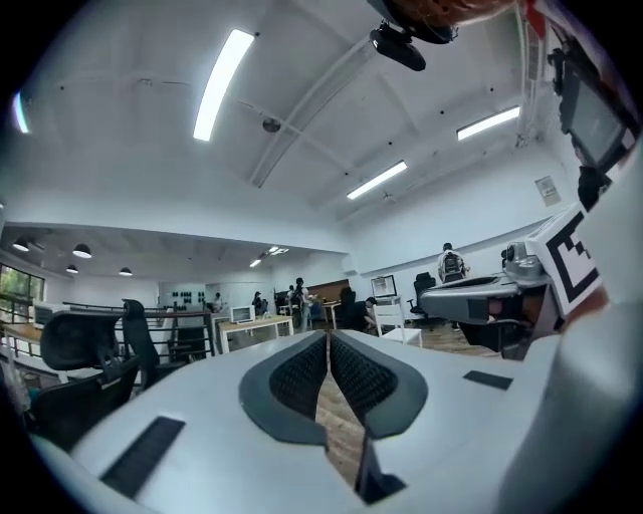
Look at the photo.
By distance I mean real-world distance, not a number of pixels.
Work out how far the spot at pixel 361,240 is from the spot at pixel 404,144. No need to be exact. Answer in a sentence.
That's roughly 263 cm.

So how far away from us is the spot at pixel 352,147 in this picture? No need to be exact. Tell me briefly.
Somewhere near 230 cm.

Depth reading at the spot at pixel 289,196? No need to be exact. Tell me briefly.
Estimated at 334 cm.

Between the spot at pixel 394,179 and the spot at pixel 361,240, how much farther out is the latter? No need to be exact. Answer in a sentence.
The gap is 126 cm.

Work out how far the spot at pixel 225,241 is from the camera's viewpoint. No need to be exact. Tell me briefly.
Depth: 228 cm.

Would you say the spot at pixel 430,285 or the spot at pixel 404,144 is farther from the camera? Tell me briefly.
Farther: the spot at pixel 430,285

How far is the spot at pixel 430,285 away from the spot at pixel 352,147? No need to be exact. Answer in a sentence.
The distance is about 319 cm.

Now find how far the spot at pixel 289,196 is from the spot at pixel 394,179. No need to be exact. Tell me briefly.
Roughly 240 cm.

